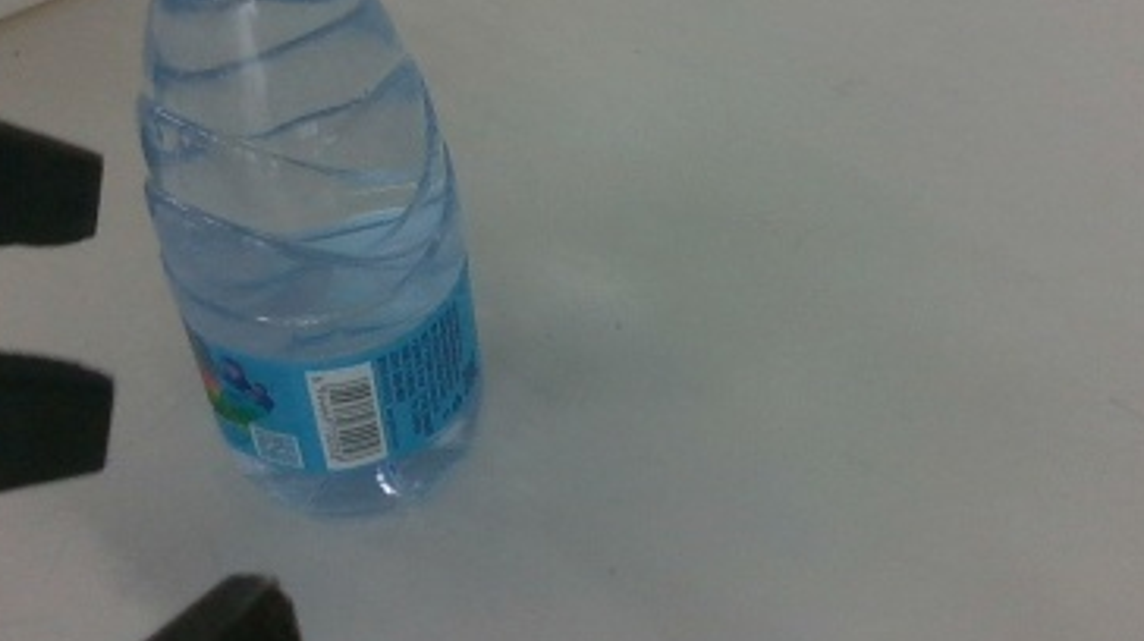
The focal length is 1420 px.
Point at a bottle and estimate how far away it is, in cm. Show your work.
Position in the image: (303, 202)
Endpoints: (149, 195), (435, 123)
Span in pixels = √((435 - 149)² + (195 - 123)²) = 295 px
True span ≈ 5.9 cm
Distance from the camera = focal length × true span / span in pixels = 1420 × 5.9 / 295 = 28.4 cm
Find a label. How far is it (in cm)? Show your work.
Position in the image: (337, 416)
Endpoints: (217, 414), (474, 355)
Span in pixels = √((474 - 217)² + (414 - 355)²) = 264 px
True span ≈ 6.0 cm
Distance from the camera = focal length × true span / span in pixels = 1420 × 6.0 / 264 = 32.3 cm
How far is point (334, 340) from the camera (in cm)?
30.4
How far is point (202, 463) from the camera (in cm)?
36.5
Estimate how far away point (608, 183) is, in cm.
45.1
